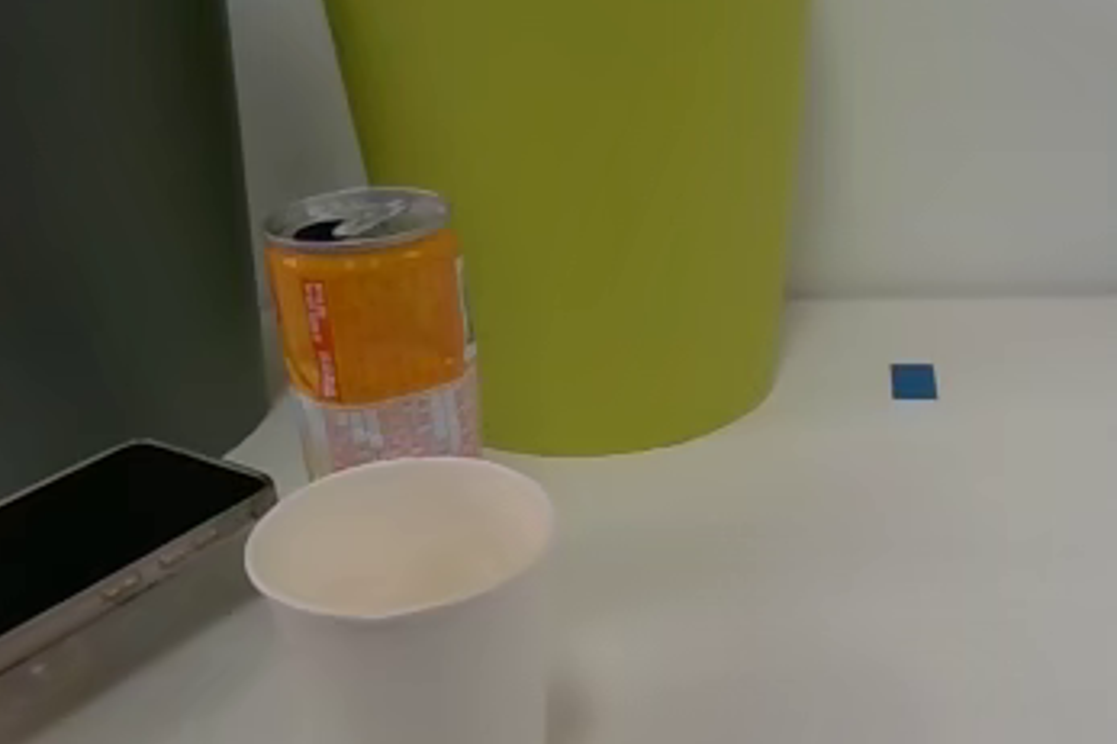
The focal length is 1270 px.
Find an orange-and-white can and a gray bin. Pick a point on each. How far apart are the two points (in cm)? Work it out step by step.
Orange-and-white can: pixel (375, 336), depth ≈ 33.5 cm
Gray bin: pixel (40, 143), depth ≈ 41.5 cm
Offset in the image plane ≈ 14.9 cm
Depth offset = 41.5 - 33.5 = 8.0 cm
Distance = √(offset in the image plane² + depth offset²) = √(14.9² + 8.0²) = 16.9 cm
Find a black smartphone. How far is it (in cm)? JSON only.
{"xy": [49, 562], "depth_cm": 37.2}
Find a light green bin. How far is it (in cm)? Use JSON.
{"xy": [584, 111], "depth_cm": 42.4}
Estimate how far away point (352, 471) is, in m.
0.320
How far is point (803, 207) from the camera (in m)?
0.620
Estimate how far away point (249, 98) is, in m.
0.614
